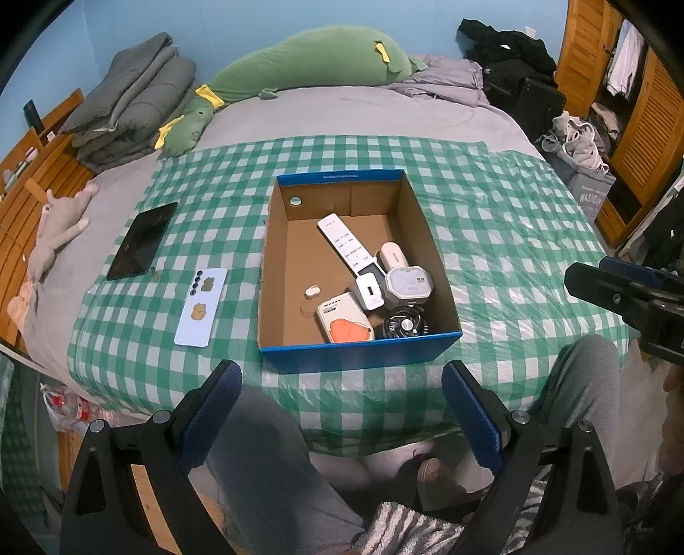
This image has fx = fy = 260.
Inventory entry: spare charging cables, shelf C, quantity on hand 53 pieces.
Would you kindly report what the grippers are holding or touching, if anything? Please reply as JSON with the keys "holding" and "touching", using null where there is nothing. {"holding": null, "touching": null}
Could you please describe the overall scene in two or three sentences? The photo shows a bedroom with light blue walls, where a bed is partly covered by a green and white checked cloth. Several small items are spread over the cloth and gathered in an open container, while a large green plush toy and folded grey bedding lie towards the back. Black gripper parts and a person's legs in grey trousers appear in the foreground, and a wooden wardrobe stands on the right.
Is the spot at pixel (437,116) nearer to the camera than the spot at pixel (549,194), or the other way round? The spot at pixel (549,194).
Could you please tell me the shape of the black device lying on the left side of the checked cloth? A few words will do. Flat rectangle
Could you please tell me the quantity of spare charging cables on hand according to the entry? 53 pieces
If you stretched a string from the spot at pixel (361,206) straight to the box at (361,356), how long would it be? 30.4 cm.
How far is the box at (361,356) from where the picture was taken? 30.3 cm.
